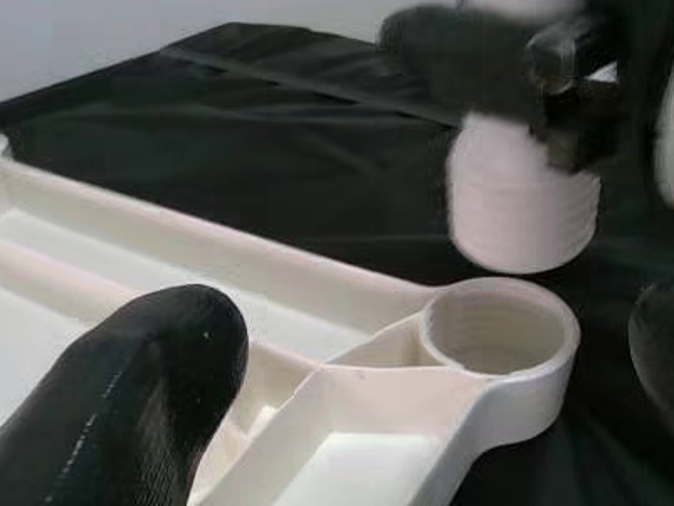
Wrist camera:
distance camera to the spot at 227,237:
12.1 in
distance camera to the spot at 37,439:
2.5 in
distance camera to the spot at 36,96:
21.3 in
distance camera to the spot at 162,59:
24.7 in
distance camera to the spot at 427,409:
8.6 in
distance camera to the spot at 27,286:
13.3 in
